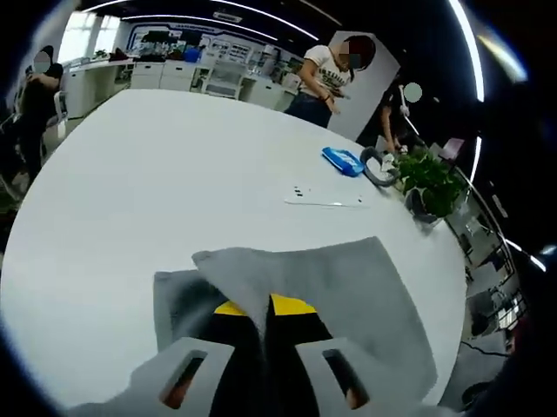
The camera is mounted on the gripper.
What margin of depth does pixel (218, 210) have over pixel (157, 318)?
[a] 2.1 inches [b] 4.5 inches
b
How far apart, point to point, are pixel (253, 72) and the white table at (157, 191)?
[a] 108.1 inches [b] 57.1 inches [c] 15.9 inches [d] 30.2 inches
a
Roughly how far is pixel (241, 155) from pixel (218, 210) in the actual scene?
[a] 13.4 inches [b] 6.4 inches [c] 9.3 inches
b
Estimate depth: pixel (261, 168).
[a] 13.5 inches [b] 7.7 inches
a
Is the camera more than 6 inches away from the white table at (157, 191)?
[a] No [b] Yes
b
